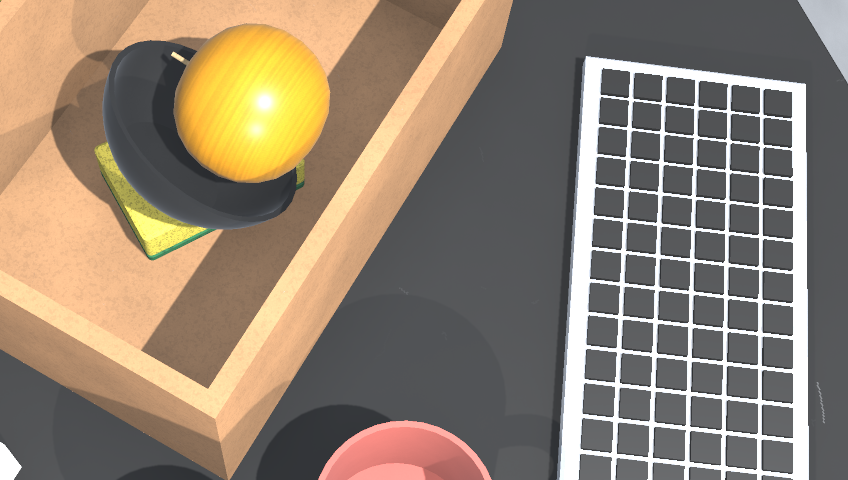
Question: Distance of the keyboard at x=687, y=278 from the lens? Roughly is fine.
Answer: 30 inches

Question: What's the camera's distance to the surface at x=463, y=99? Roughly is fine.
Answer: 32 inches

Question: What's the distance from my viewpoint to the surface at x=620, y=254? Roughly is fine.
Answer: 31 inches

